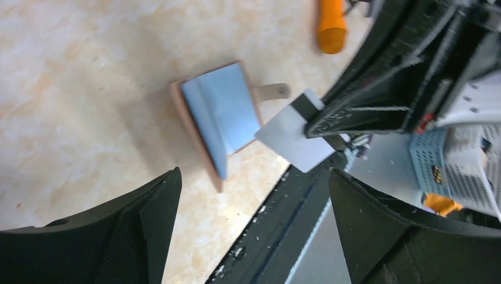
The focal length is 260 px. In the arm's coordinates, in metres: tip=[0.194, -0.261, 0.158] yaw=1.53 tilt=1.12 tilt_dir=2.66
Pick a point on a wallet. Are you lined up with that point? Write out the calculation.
Wallet: at (218, 118)
Spot straight below the gripper: (159, 169)
Offset right in the picture ≈ 0.064 m
Offset up in the picture ≈ 0.058 m
Picture right, in the arm's axes = (cos(yaw), sin(yaw)) = (cos(1.53), sin(1.53)) = (0.041, 0.999)
Picture up, in the arm's axes = (-sin(yaw), cos(yaw)) = (-0.999, 0.041)
Move = offset right × picture right + offset up × picture up = 0.064 × (0.041, 0.999) + 0.058 × (-0.999, 0.041) = (-0.055, 0.066) m
New position = tip + move = (0.194, -0.261) + (-0.055, 0.066) = (0.139, -0.195) m
Length of the move = √((-0.055)² + 0.066²) = 0.086 m
Lined up (within 0.02 m)? 0.086 ≥ 0.02, so no
